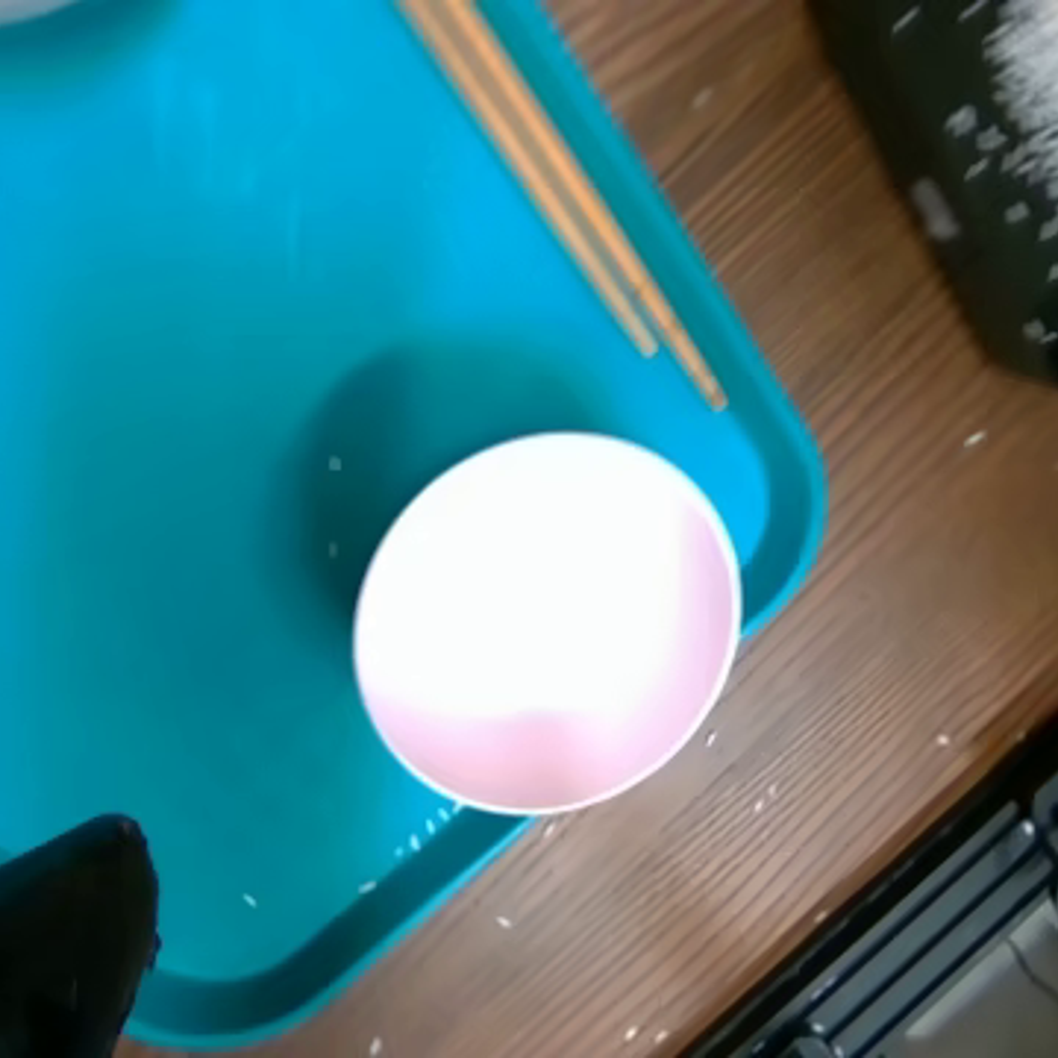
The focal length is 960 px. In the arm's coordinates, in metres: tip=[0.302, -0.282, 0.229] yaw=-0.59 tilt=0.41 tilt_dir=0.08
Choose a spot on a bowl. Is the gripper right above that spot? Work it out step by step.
Bowl: pixel (548, 601)
Spot straight below the gripper: (382, 496)
Gap right in the image ≈ 0.048 m
Gap up in the image ≈ -0.033 m
Image right, in the arm's axes = (cos(yaw), sin(yaw)) = (cos(-0.59), sin(-0.59)) = (0.831, -0.556)
Image up, in the arm's axes = (-sin(yaw), cos(yaw)) = (0.556, 0.831)
Move = gap right × image right + gap up × image up = 0.048 × (0.831, -0.556) + (-0.033) × (0.556, 0.831) = (0.022, -0.054) m
Goal = tip + move = (0.302, -0.282) + (0.022, -0.054) = (0.324, -0.336) m
Length of the move = √(0.022² + (-0.054)²) = 0.058 m
Lined up (within 0.02 m)? 0.058 ≥ 0.02, so no
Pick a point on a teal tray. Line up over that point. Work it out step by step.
Teal tray: pixel (119, 260)
Spot straight below the gripper: (382, 496)
Gap right in the image ≈ -0.071 m
Gap up in the image ≈ 0.072 m
Image right, in the arm's axes = (cos(yaw), sin(yaw)) = (cos(-0.59), sin(-0.59)) = (0.831, -0.556)
Image up, in the arm's axes = (-sin(yaw), cos(yaw)) = (0.556, 0.831)
Move = gap right × image right + gap up × image up = -0.071 × (0.831, -0.556) + 0.072 × (0.556, 0.831) = (-0.019, 0.099) m
Goal = tip + move = (0.302, -0.282) + (-0.019, 0.099) = (0.283, -0.183) m
Length of the move = √((-0.019)² + 0.099²) = 0.101 m
Lined up to begin with (within 0.02 m)? 0.101 ≥ 0.02, so no
